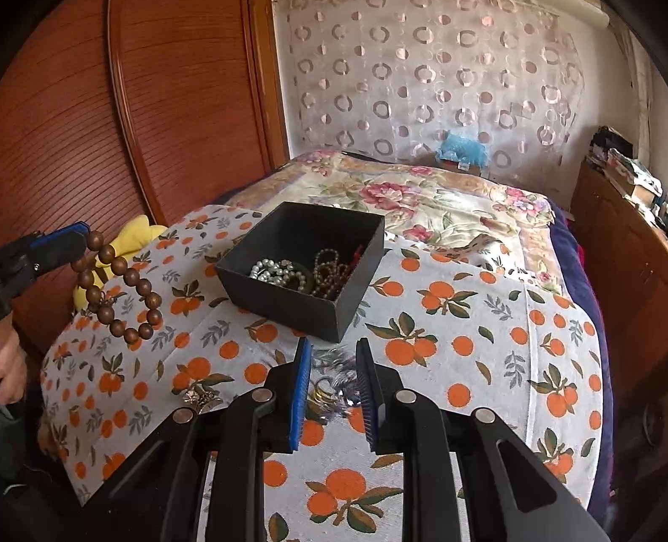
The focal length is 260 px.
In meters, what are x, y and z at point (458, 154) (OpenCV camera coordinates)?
(0.903, -0.859, 1.604)

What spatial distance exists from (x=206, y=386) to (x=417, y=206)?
0.963m

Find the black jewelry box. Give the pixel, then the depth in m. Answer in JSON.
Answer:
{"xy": [305, 268], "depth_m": 0.281}

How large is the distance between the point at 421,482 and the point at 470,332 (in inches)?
8.01

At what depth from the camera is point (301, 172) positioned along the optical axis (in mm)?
1217

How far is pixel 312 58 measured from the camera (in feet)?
5.178

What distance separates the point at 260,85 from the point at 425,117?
3.940 feet

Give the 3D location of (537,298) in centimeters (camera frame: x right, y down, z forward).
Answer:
(23.3, 2.8, 23.0)

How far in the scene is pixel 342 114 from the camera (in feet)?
6.040

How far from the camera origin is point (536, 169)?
136.9cm

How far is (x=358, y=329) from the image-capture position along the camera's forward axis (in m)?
0.231

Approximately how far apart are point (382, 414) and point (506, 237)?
95.6 centimetres

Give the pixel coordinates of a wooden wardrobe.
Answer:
(123, 124)

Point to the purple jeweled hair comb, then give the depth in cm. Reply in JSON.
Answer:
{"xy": [334, 369], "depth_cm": 20.4}

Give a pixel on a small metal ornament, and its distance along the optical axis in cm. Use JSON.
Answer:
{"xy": [199, 397], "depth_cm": 18.7}

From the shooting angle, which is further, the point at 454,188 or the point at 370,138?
the point at 370,138

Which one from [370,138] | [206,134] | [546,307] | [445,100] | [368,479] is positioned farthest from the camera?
[370,138]

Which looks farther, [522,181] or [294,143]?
[294,143]

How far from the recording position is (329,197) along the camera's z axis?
1064 mm

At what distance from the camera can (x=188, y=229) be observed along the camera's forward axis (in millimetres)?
406

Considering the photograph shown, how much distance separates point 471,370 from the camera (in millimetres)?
187
